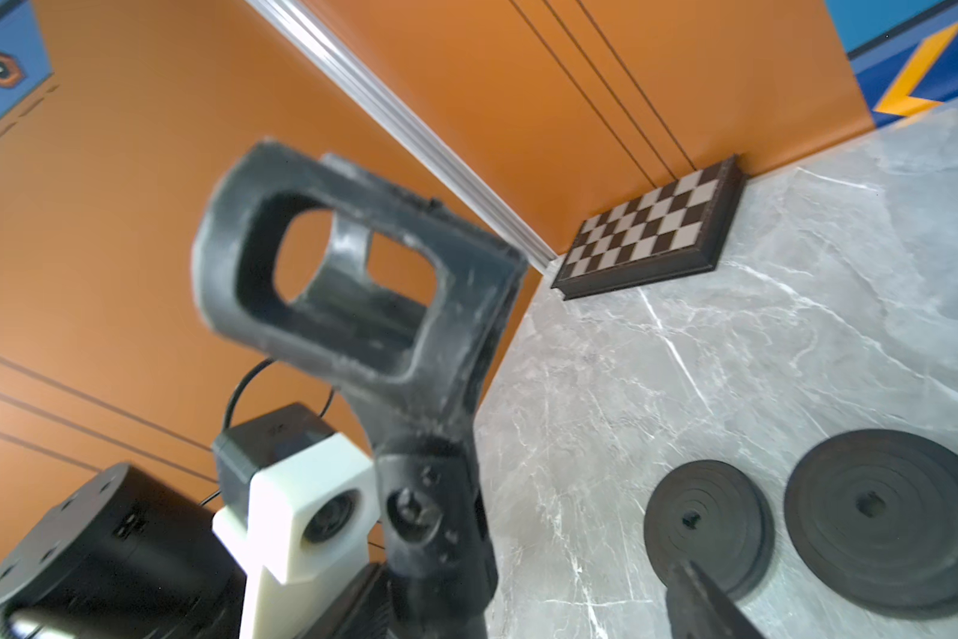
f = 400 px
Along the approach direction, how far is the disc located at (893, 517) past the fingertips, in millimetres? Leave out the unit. 121
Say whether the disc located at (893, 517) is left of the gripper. Nope.
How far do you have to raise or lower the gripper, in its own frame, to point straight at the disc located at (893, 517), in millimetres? 109 down
